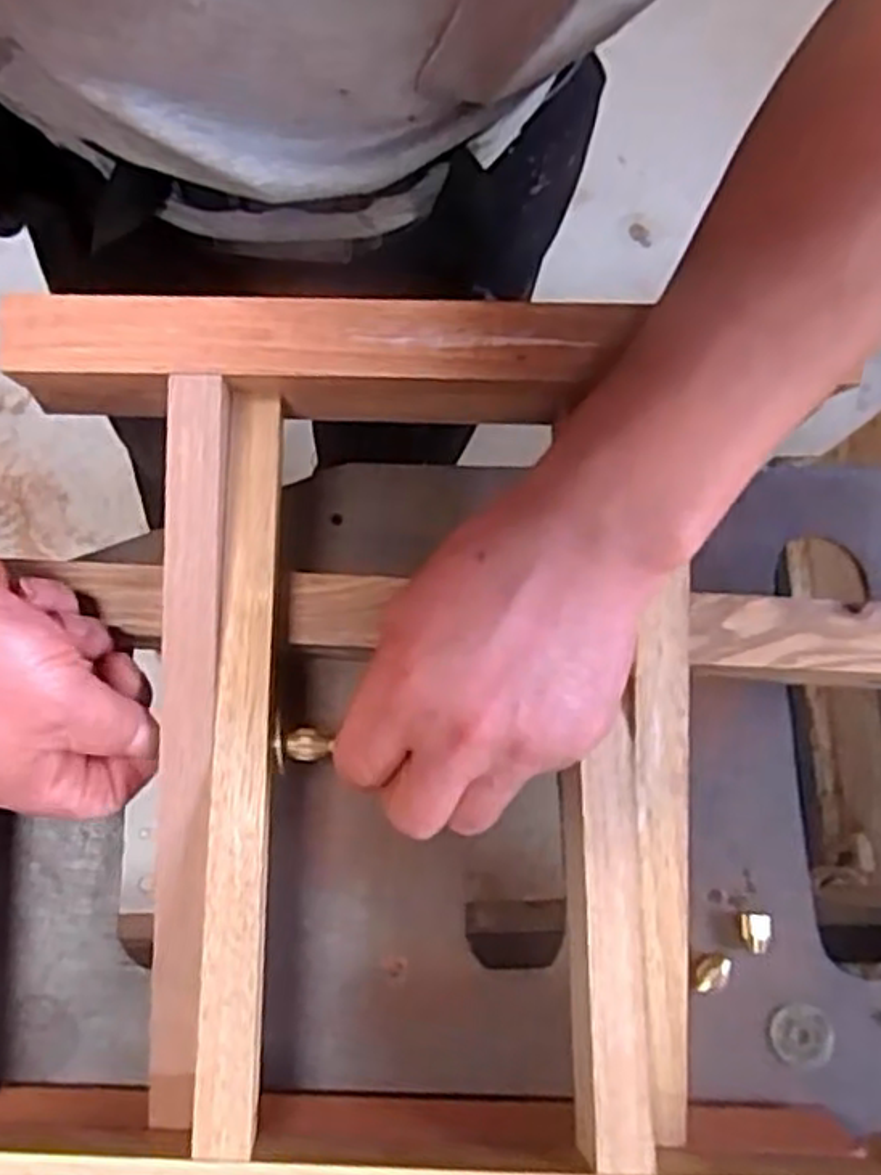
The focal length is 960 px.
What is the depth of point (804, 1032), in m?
0.39
